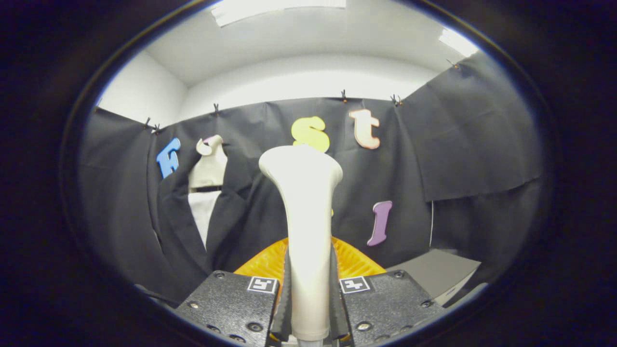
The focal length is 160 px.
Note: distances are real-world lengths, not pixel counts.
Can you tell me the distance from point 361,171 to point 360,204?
0.651 ft

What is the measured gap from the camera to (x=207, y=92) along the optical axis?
1.038 m

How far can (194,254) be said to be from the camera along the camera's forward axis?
0.226m

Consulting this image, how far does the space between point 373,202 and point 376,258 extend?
1.379 ft

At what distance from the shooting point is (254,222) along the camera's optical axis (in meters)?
0.276

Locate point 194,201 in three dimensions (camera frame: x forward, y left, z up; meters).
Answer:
(0.269, 0.253, -0.053)

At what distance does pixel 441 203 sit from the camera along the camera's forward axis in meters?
0.701

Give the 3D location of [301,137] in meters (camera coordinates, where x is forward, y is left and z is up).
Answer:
(0.788, 0.059, 0.253)

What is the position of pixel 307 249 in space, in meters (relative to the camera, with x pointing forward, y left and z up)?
(0.106, 0.004, -0.059)

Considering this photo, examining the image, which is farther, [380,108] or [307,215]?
[380,108]

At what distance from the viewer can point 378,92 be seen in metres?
0.911

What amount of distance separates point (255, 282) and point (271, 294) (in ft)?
0.044

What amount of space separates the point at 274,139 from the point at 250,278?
798 millimetres

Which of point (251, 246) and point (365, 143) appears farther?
point (365, 143)

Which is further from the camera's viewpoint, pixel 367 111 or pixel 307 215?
pixel 367 111

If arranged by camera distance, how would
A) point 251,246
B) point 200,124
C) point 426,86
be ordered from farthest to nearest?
point 200,124, point 426,86, point 251,246

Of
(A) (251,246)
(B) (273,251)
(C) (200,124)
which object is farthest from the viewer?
(C) (200,124)

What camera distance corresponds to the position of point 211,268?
0.221 metres

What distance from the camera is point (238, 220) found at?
0.256 meters

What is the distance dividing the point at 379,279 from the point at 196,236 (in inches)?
13.65

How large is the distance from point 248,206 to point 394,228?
0.879 metres

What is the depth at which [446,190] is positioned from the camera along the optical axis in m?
0.621

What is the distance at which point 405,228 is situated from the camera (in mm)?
820
